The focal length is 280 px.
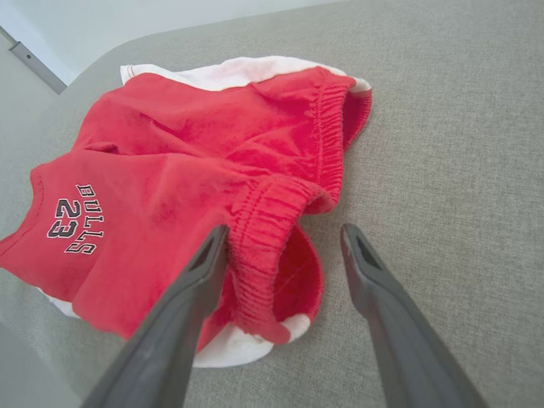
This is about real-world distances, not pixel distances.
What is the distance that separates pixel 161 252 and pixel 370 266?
0.12 meters

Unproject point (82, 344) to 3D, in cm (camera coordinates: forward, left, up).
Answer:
(20.2, 13.4, -10.0)

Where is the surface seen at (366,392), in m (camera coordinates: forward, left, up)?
(0.119, -0.042, -0.084)

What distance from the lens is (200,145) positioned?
0.20 m

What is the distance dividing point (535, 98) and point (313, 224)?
15.2 cm

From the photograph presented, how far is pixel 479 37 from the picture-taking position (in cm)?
18.9

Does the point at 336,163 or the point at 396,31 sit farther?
the point at 396,31

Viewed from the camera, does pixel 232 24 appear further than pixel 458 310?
Yes

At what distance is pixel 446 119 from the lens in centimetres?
16.1

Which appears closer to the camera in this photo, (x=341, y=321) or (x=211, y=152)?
(x=341, y=321)

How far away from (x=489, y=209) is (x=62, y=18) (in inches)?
42.27

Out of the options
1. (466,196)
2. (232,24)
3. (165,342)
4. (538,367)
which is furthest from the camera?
(232,24)

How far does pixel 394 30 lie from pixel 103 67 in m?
0.41

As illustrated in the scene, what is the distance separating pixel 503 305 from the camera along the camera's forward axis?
11.1 centimetres

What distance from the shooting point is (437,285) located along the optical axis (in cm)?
12.4

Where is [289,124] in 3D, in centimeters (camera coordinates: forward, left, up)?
(17.6, -1.1, 5.0)

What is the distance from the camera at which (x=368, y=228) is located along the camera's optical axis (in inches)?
5.80

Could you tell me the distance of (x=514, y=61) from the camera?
0.543 feet

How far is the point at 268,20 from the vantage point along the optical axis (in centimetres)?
31.6

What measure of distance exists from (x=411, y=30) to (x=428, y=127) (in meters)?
0.12

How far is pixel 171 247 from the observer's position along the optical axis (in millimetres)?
162

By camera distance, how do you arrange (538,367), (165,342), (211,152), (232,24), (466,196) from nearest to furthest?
(165,342) < (538,367) < (466,196) < (211,152) < (232,24)

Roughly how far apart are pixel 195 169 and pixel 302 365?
0.12 metres
